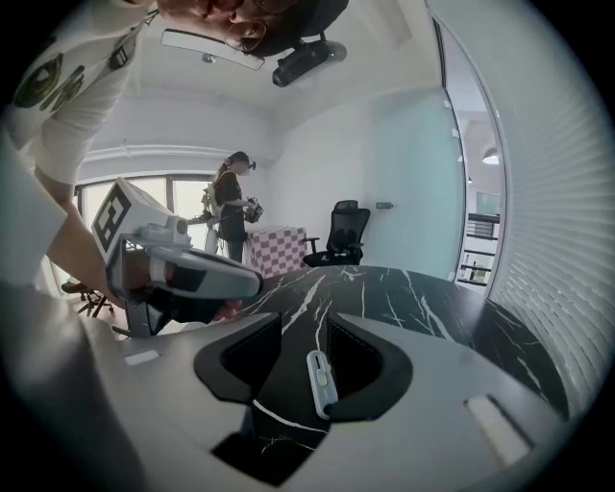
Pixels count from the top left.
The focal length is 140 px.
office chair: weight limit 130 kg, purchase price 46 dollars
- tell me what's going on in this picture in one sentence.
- a gripper's black jaws are around a small light-colored object on a dark marbled table, while someone leans in at the upper left and another person stands in the background of a bright room.
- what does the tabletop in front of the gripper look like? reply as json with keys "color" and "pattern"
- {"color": "black", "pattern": "white marble-like veins"}
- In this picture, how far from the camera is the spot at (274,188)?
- 2.98 m.
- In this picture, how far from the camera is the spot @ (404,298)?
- 0.35 m.
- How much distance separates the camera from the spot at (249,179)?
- 2.82 m.
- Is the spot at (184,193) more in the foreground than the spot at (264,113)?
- Yes.
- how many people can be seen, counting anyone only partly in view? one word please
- two
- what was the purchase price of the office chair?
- the office chair cost 46 dollars.
